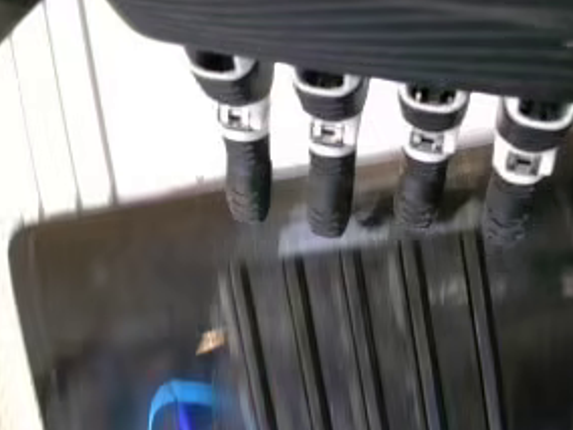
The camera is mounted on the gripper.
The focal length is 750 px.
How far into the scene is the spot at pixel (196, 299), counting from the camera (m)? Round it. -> About 0.26 meters.
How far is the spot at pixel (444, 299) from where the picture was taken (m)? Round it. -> About 0.23 meters.
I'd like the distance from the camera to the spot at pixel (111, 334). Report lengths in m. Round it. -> About 0.27 meters.
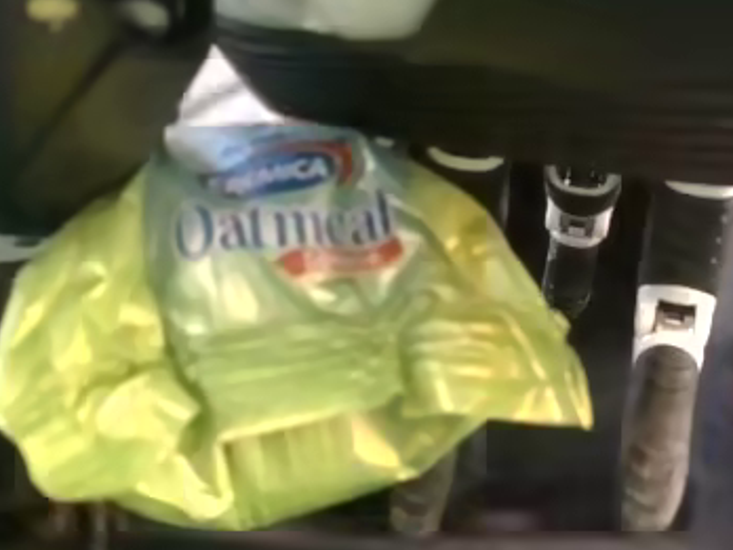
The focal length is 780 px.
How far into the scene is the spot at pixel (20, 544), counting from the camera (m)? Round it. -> About 0.39 meters.
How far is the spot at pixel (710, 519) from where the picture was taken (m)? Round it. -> About 0.19 meters.
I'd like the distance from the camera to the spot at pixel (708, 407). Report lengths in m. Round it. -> About 0.20 meters.
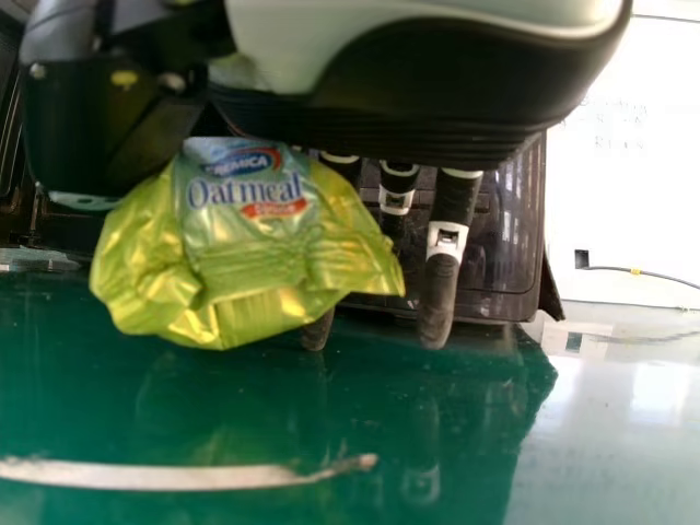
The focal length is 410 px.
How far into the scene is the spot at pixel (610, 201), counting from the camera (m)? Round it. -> About 0.54 meters.
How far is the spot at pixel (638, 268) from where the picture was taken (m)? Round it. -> About 0.51 meters.
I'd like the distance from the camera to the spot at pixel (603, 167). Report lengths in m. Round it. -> About 0.55 meters.
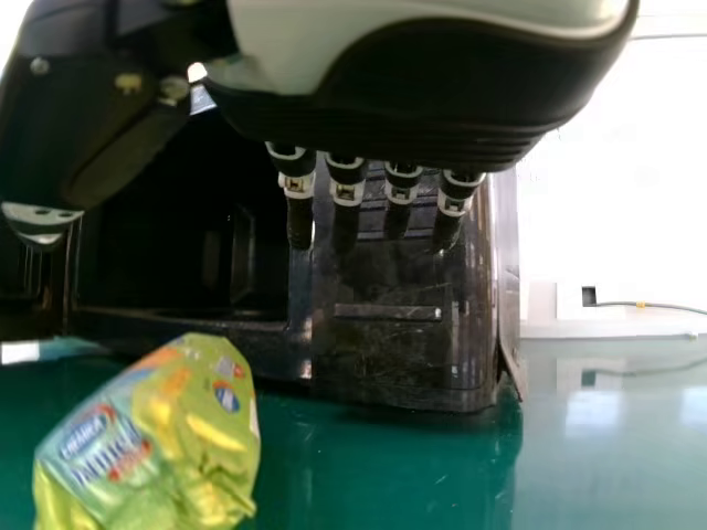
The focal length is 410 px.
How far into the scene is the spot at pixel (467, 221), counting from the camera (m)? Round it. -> About 0.23 meters.
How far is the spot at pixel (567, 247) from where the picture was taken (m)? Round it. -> About 0.59 meters.
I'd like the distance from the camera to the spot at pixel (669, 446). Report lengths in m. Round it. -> About 0.16 meters.
